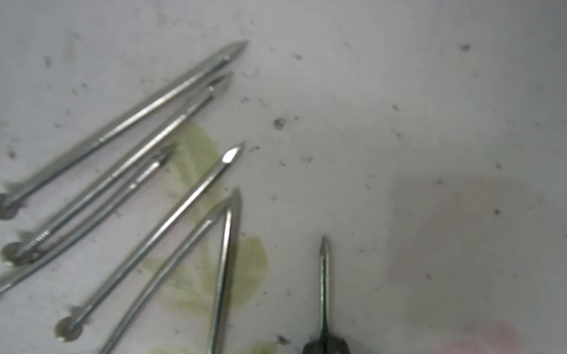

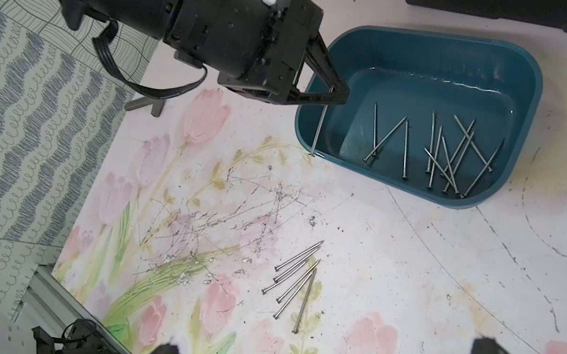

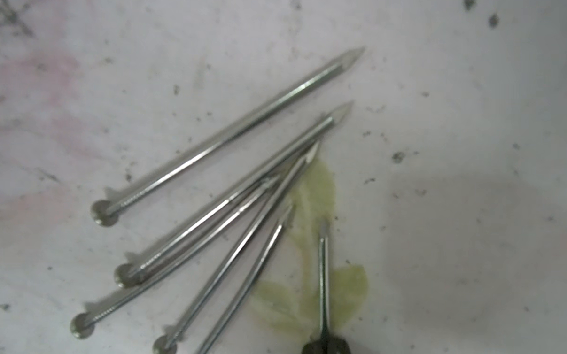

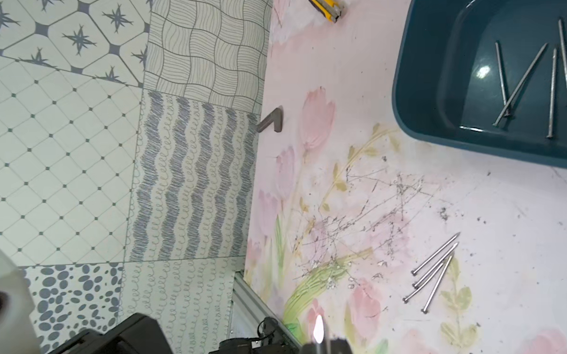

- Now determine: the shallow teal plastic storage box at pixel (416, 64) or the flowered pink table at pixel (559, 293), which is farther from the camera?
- the shallow teal plastic storage box
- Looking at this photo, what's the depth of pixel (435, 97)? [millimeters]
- approximately 332 mm
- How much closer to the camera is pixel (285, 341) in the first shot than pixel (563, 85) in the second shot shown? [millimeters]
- 204 mm
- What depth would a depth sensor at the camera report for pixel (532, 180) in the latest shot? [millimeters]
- approximately 252 mm
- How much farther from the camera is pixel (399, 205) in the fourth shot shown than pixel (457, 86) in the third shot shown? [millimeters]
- 315 mm
